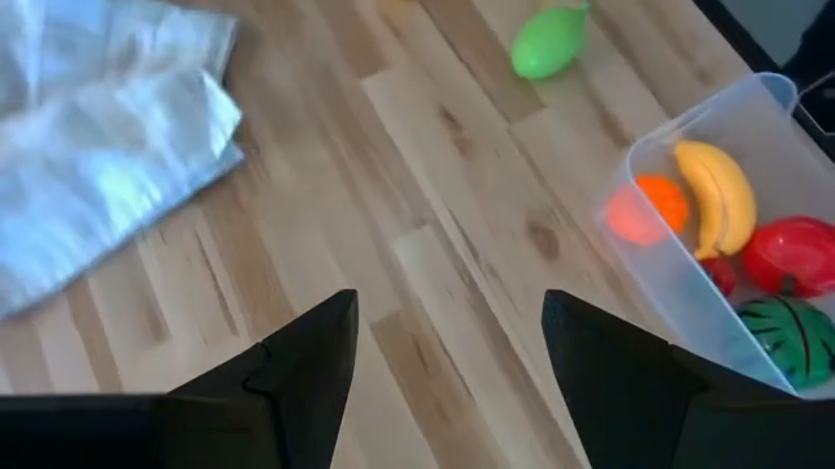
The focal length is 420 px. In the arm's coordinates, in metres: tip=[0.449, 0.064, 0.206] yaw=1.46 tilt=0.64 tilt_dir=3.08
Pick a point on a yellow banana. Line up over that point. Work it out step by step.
Yellow banana: pixel (711, 171)
Spot straight below the gripper: (447, 346)
Offset right in the picture ~ 0.197 m
Offset up in the picture ~ 0.123 m
Picture right, in the arm's axes = (cos(yaw), sin(yaw)) = (cos(1.46), sin(1.46)) = (0.111, 0.994)
Picture up, in the arm's axes = (-sin(yaw), cos(yaw)) = (-0.994, 0.111)
Move = offset right * picture right + offset up * picture up = 0.197 * (0.111, 0.994) + 0.123 * (-0.994, 0.111) = (-0.100, 0.209) m
New position = tip + move = (0.449, 0.064) + (-0.100, 0.209) = (0.349, 0.273) m
Distance to move = sqrt((-0.100)**2 + 0.209**2) = 0.232 m
Lined up already (within 0.02 m)? 0.232 >= 0.02, so no
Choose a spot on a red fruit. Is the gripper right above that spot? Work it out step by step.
Red fruit: pixel (718, 266)
Spot straight below the gripper: (447, 346)
Offset right in the picture ~ 0.199 m
Offset up in the picture ~ 0.055 m
Picture right, in the arm's axes = (cos(yaw), sin(yaw)) = (cos(1.46), sin(1.46)) = (0.111, 0.994)
Picture up, in the arm's axes = (-sin(yaw), cos(yaw)) = (-0.994, 0.111)
Move = offset right * picture right + offset up * picture up = 0.199 * (0.111, 0.994) + 0.055 * (-0.994, 0.111) = (-0.033, 0.204) m
New position = tip + move = (0.449, 0.064) + (-0.033, 0.204) = (0.416, 0.268) m
Distance to move = sqrt((-0.033)**2 + 0.204**2) = 0.207 m
Lined up (within 0.02 m)? 0.207 >= 0.02, so no
